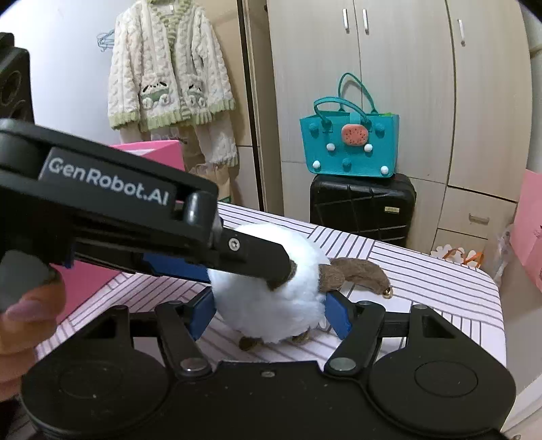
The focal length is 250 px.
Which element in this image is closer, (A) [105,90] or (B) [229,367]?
(B) [229,367]

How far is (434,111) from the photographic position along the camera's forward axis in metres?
0.660

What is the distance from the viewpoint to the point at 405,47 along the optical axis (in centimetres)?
58.8

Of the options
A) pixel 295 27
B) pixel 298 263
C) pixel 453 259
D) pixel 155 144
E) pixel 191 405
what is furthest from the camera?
pixel 453 259

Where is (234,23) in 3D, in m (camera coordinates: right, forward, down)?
(-0.153, 0.882, -1.010)

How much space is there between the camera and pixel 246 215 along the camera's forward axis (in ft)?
1.117

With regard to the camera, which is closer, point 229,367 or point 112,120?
point 229,367

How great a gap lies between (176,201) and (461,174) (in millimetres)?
1012

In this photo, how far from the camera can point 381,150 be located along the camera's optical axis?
0.690 m

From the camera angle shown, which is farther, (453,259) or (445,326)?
(453,259)

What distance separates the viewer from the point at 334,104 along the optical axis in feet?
2.700

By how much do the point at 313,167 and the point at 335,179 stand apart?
3.39 inches

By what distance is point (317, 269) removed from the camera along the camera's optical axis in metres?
0.134

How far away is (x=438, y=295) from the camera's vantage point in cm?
18.9

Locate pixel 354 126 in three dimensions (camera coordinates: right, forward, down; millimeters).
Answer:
(260, 666, -319)

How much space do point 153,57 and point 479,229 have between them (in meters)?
1.501

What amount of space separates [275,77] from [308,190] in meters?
0.507

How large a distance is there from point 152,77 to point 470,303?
1.128 meters

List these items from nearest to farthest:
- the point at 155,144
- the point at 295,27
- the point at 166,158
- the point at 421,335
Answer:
1. the point at 421,335
2. the point at 166,158
3. the point at 155,144
4. the point at 295,27

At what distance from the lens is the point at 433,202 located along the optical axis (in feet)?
2.707

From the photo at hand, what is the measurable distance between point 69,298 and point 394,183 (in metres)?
0.843

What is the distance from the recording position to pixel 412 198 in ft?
2.255

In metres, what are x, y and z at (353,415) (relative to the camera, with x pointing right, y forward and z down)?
(0.017, 0.038, 0.036)
